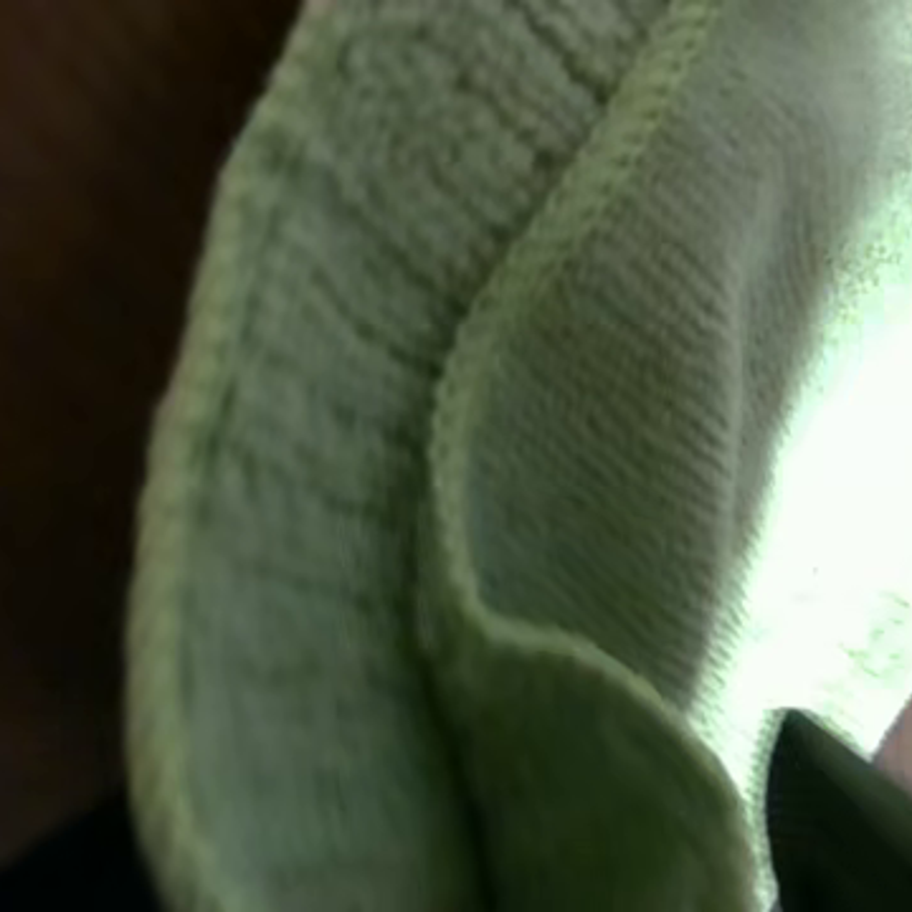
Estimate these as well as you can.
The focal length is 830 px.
how much do we shift the wrist sideways to center the fingers on the green cloth @ (x=596, y=447)
Round it. Don't use digits.
Right one centimetre.

Range to the green cloth @ (x=596, y=447)? Round it. Don't use digits.
Nine centimetres.

What is the vertical displacement of the green cloth @ (x=596, y=447) from the gripper axis in the gripper frame? Round it. Don't use digits.
Up three centimetres.

